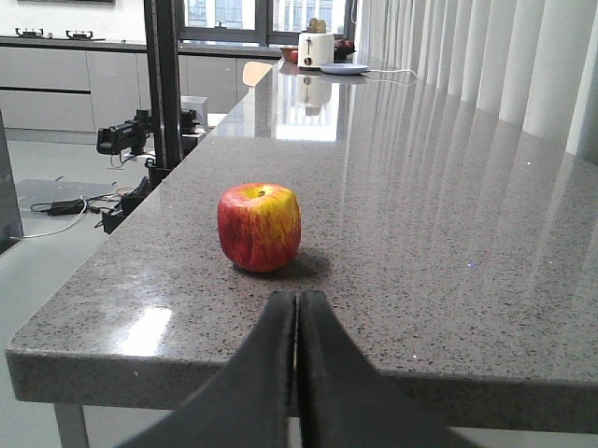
Question: What's the grasp width for the apple at column 258, row 214? Roughly is fine.
Answer: about 7 cm

Question: Please report the distance between the lens and the apple at column 258, row 214. Roughly is fine.
Answer: about 35 cm

